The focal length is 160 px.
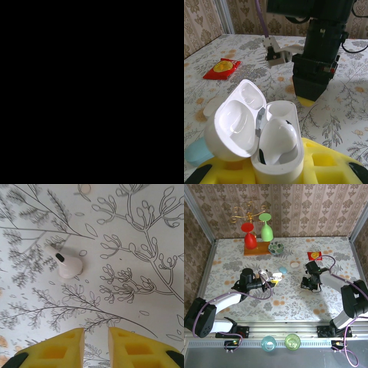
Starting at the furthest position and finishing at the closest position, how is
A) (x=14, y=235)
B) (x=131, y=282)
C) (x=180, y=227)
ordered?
1. (x=14, y=235)
2. (x=131, y=282)
3. (x=180, y=227)

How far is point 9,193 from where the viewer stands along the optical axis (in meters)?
0.117

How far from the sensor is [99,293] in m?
0.118

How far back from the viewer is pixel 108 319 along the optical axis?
12.3 cm

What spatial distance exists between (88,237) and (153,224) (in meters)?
0.042

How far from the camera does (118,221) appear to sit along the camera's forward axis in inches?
3.80

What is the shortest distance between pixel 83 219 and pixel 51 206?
2.6 cm

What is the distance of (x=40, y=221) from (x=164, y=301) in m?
0.105

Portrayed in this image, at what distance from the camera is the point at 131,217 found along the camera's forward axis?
3.67 inches

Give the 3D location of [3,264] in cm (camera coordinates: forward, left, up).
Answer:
(14.2, 8.1, 1.1)

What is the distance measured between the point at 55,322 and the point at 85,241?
8.1 cm

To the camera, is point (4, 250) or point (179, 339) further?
point (4, 250)

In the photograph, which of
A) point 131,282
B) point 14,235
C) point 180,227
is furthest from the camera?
point 14,235

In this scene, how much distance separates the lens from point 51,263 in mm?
124

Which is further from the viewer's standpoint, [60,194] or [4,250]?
[4,250]

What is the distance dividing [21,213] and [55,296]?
0.071m

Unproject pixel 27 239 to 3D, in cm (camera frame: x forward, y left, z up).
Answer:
(12.5, 5.2, 2.9)

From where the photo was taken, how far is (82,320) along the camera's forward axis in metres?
0.132

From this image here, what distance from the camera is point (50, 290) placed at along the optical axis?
0.439 ft

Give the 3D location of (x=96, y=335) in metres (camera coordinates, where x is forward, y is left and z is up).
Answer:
(0.132, -0.004, -0.050)

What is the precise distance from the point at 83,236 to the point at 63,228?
0.016 metres

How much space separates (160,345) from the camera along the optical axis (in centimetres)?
6.7
